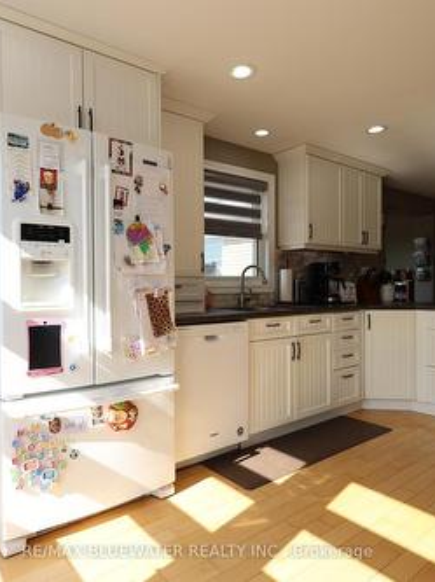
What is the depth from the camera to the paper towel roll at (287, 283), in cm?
375.6
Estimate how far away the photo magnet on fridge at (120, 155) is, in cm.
195.3
